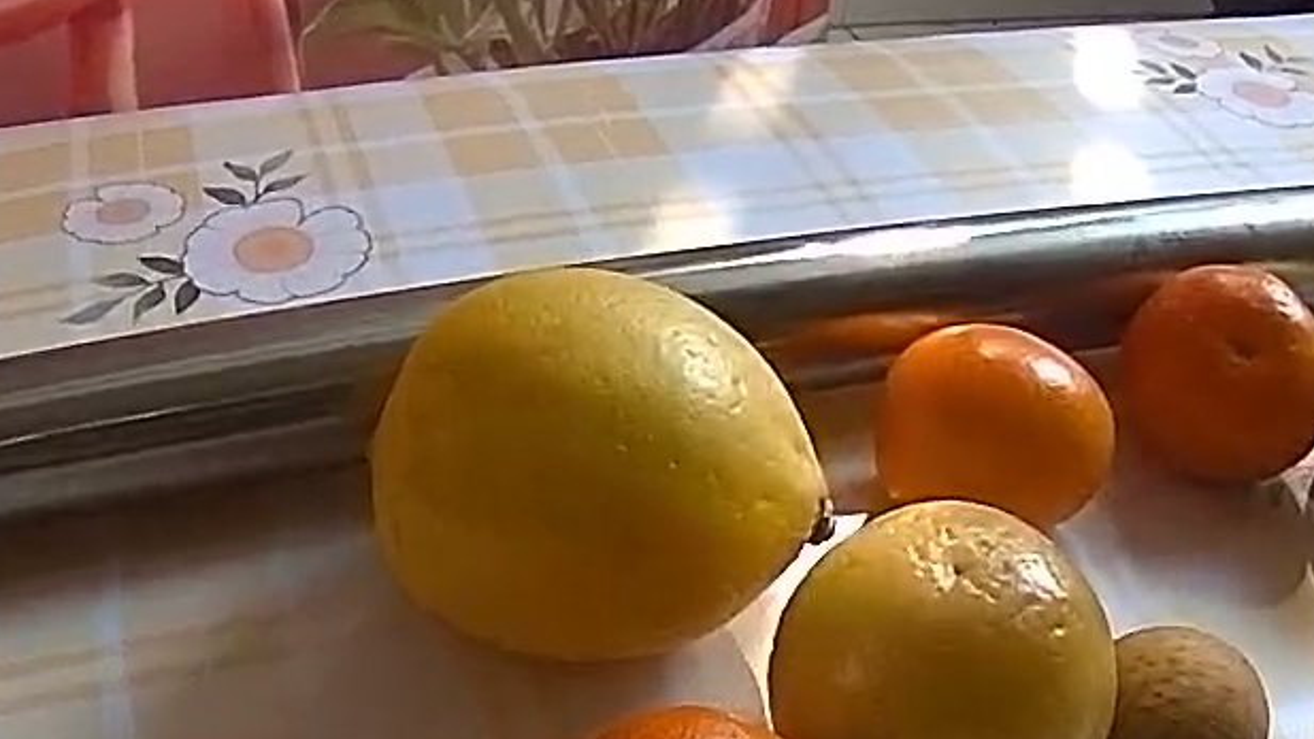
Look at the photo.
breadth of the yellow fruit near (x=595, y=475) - 5.8 cm.
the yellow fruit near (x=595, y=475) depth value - 20.5 cm.
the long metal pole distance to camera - 24.0 cm.
